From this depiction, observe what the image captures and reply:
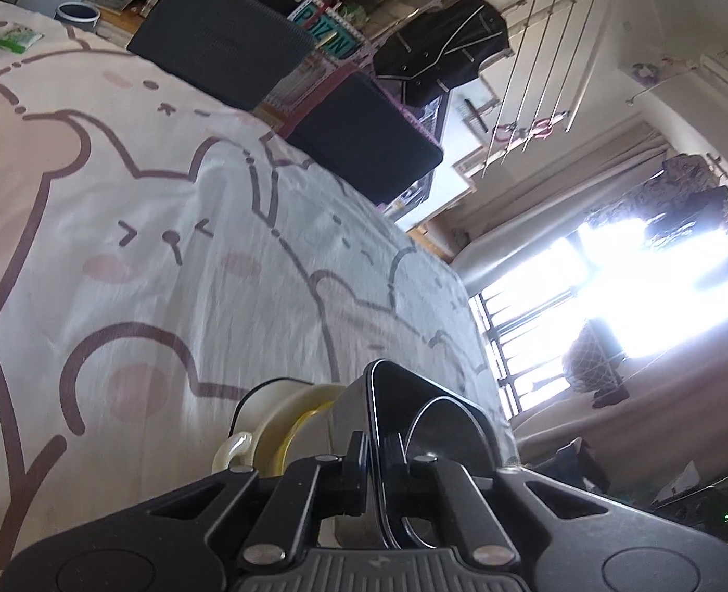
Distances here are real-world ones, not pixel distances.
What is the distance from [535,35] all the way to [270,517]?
2.394 m

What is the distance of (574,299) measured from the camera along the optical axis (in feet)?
8.616

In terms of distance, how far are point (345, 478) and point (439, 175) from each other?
2.521m

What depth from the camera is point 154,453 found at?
8.49 inches

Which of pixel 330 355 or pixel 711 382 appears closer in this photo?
pixel 330 355

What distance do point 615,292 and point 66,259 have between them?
2.945 meters

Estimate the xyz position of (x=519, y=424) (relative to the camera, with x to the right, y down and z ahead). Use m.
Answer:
(1.039, 0.837, 2.348)

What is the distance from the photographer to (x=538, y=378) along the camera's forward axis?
8.398 ft

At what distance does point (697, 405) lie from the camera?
4.931 ft

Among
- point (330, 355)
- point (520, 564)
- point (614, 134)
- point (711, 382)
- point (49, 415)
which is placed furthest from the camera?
point (614, 134)

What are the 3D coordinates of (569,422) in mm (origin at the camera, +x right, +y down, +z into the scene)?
(1240, 728, 2014)

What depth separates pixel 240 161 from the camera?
476 millimetres

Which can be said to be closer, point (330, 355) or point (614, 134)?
point (330, 355)

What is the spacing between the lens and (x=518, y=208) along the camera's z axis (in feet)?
9.934

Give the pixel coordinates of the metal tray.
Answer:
[406, 408]

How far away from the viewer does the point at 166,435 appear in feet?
0.756

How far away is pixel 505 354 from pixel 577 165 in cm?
172.2

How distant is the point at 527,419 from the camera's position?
7.613 ft
